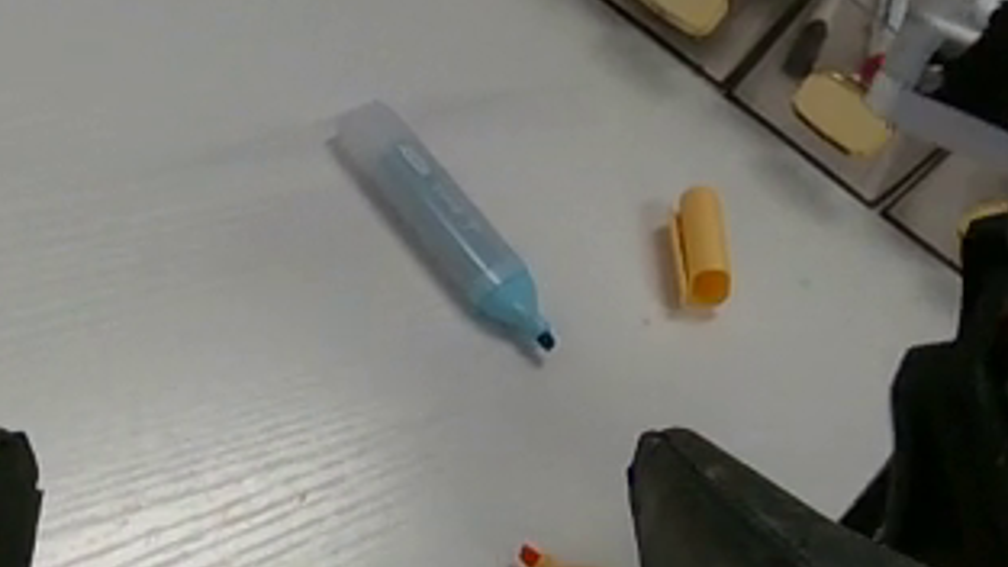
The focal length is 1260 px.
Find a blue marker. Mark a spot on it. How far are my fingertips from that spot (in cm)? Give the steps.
Where the fingertips would meet: pixel (329, 452), depth ≈ 14.9 cm
Blue marker: pixel (404, 175), depth ≈ 41.2 cm
Ahead = object depth - fingertip depth = 41.2 - 14.9 = 26.3 cm
Right of the fingertips ≈ 1.4 cm
Down from the fingertips ≈ -6.2 cm
Straight-line distance = sqrt(ahead^2 + right^2 + down^2) = sqrt(26.3^2 + 1.4^2 + (-6.2)^2) = 27.1 cm
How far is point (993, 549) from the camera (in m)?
0.238
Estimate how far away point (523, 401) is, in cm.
39.6
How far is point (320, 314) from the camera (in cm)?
38.6
